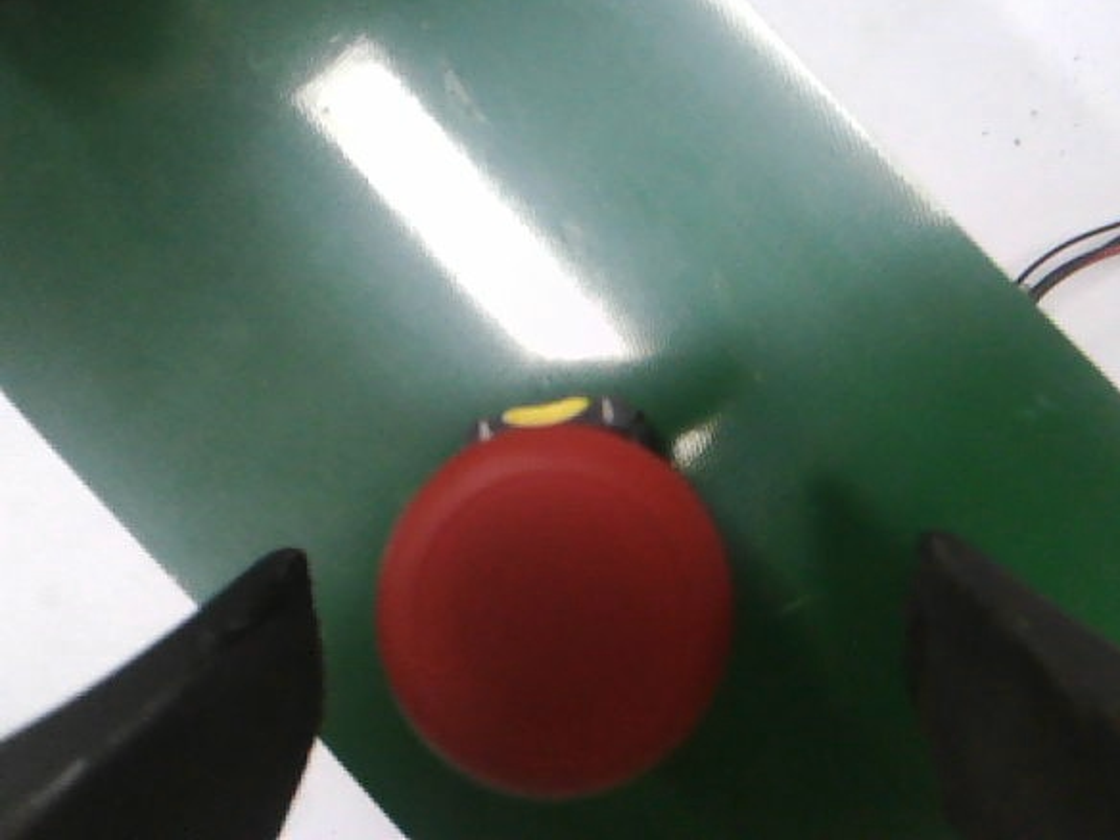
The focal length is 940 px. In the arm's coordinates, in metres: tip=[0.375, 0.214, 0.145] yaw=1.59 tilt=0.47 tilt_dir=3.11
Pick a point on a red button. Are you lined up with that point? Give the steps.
Red button: pixel (557, 599)
Where the gripper would land: (632, 616)
Error right in the picture ≈ -0.009 m
Error up in the picture ≈ 0.002 m
Picture right, in the arm's axes = (cos(yaw), sin(yaw)) = (cos(1.59), sin(1.59)) = (-0.019, 1.000)
Picture up, in the arm's axes = (-sin(yaw), cos(yaw)) = (-1.000, -0.019)
Move = error right × picture right + error up × picture up = -0.009 × (-0.019, 1.000) + 0.002 × (-1.000, -0.019) = (-0.002, -0.009) m
New position = tip + move = (0.375, 0.214) + (-0.002, -0.009) = (0.373, 0.205) m
Distance to move = √((-0.002)² + (-0.009)²) = 0.009 m
Lined up (within 0.02 m)? 0.009 < 0.02, so yes
